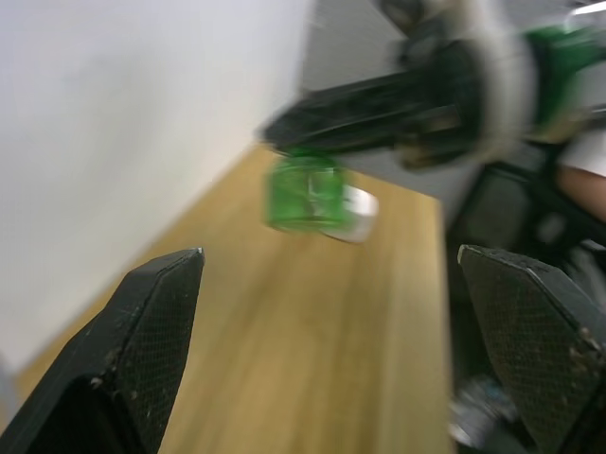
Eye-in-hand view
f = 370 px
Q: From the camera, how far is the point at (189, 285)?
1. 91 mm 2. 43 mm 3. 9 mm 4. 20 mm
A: 1
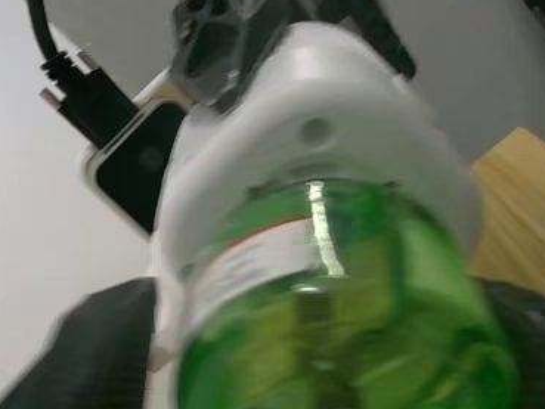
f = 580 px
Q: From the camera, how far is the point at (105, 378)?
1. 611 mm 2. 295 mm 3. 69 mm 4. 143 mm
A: 3
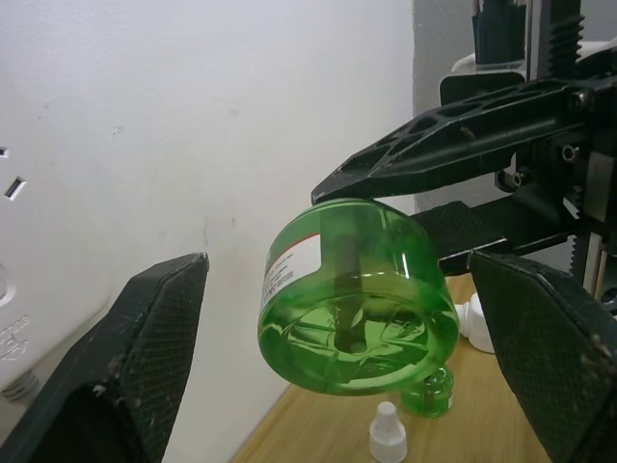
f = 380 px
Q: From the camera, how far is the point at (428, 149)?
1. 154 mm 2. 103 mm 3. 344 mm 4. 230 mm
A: 2
